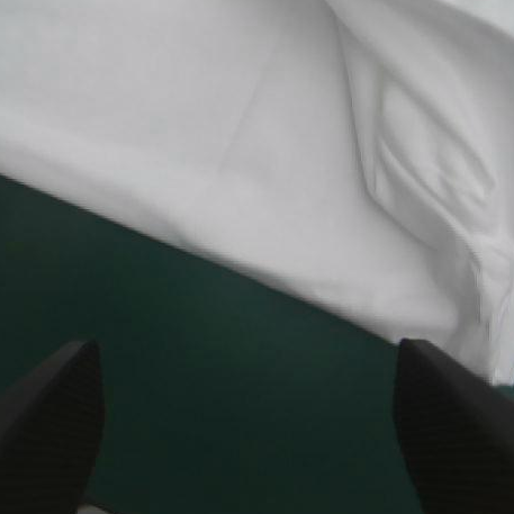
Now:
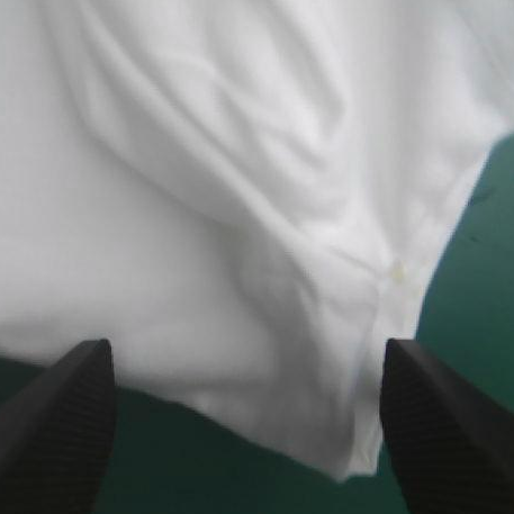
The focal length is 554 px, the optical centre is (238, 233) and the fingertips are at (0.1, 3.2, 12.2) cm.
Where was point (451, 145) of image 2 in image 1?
out of view
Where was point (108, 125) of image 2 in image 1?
[384, 194]
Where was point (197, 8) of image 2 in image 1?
[432, 144]
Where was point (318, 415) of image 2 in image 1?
[479, 335]
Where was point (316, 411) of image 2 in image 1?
[478, 332]
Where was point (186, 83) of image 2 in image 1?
[426, 175]
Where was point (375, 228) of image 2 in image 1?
[512, 240]
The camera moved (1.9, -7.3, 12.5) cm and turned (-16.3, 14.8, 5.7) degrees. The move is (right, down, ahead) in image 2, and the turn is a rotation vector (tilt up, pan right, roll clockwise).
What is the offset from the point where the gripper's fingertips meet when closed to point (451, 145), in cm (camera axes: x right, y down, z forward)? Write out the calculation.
Match in image 1: out of view, so can't triangulate
Estimated depth: about 12.6 cm
Right of the camera = (x - centre x) * depth / focal length = (451 - 238) * 12.6 / 554 = 4.8 cm
Down from the camera = (y - centre y) * depth / focal length = (145 - 233) * 12.6 / 554 = -2.0 cm
Offset = (right, down, depth) - fingertips = (4.8, -2.0, 12.6) - (0.1, 3.2, 12.2) = (4.7, -5.2, 0.4) cm
Between the fingers? no
